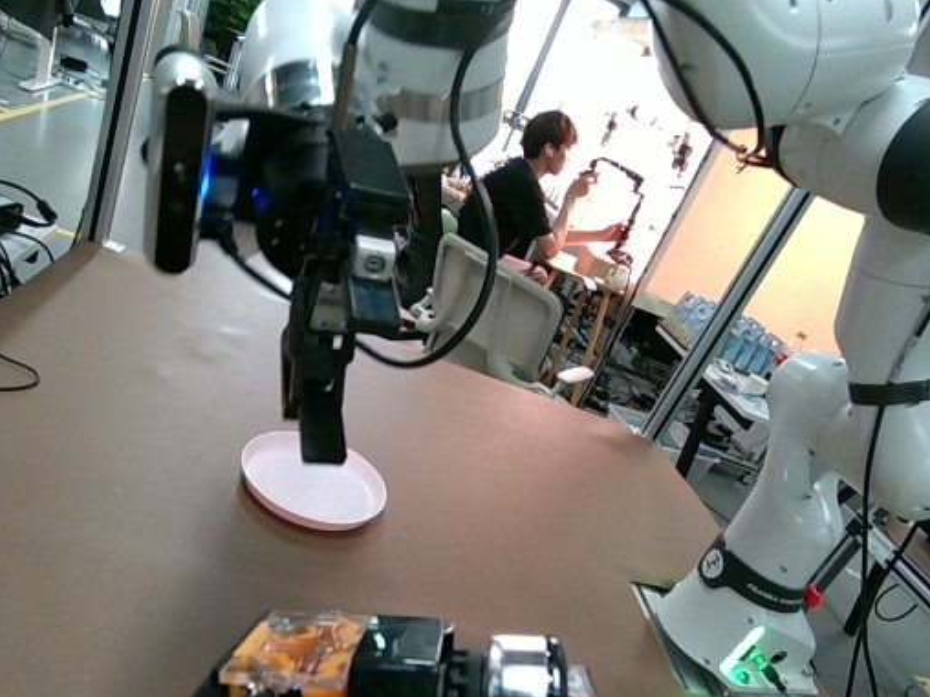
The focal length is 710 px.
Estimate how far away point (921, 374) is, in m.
0.69
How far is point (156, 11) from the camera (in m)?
1.14
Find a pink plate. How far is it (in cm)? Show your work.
Position in the image: (319, 496)
Edges: (242, 460), (383, 506)
Apparent span = √((383 - 242)² + (506 - 460)²) = 148 px
Physical span ≈ 18.5 cm
Depth = focal length · physical span / apparent span = 710 · 18.5 / 148 = 88.8 cm
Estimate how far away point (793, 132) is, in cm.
57.7
